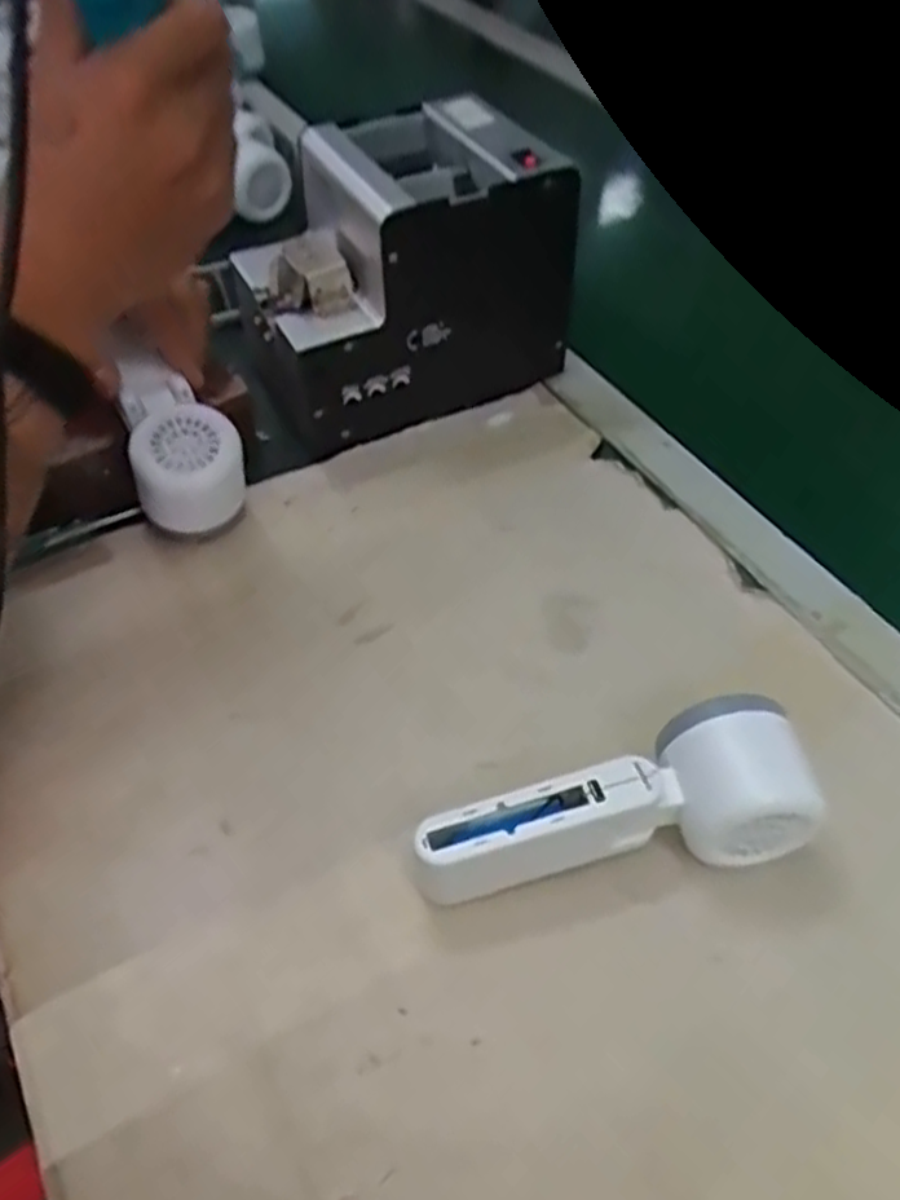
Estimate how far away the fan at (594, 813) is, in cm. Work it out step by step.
Opposite edges: (419, 888), (805, 759)
Real size ≈ 17.2 cm
Size in pixels = √((805 − 419)² + (888 − 759)²) = 407 px
Focal length ≈ 940 px
Depth = focal length × real size ÷ size in pixels = 940 × 17.2 ÷ 407 = 39.7 cm
